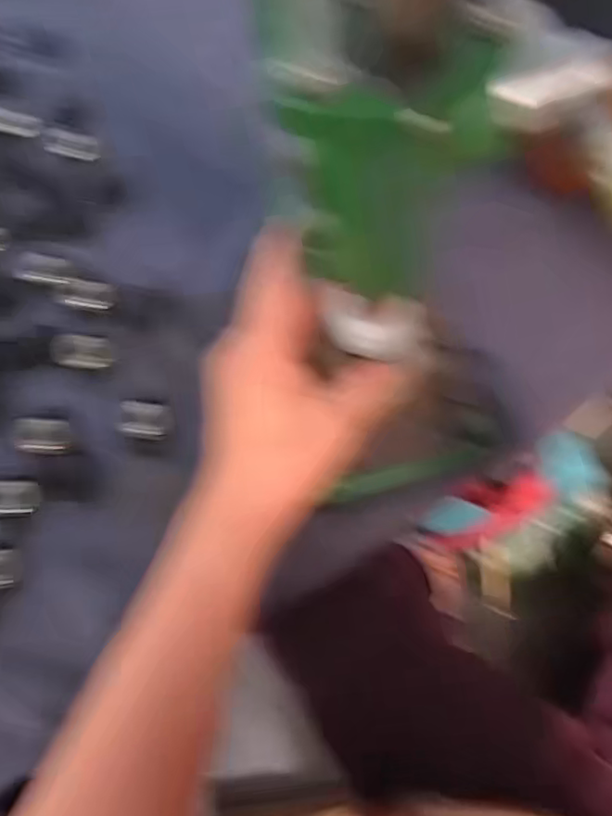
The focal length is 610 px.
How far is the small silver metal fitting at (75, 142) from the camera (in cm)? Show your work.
Endpoints: (42, 137), (101, 152)
Real size ≈ 4.7 cm
Size in pixels = √((101 − 42)² + (152 − 137)²) = 61 px
Depth = focal length × real size ÷ size in pixels = 610 × 4.7 ÷ 61 = 47.0 cm
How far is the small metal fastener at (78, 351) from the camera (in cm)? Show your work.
Endpoints: (49, 349), (113, 354)
Real size ≈ 4.1 cm
Size in pixels = √((113 − 49)² + (354 − 349)²) = 64 px
Depth = focal length × real size ÷ size in pixels = 610 × 4.1 ÷ 64 = 39.1 cm
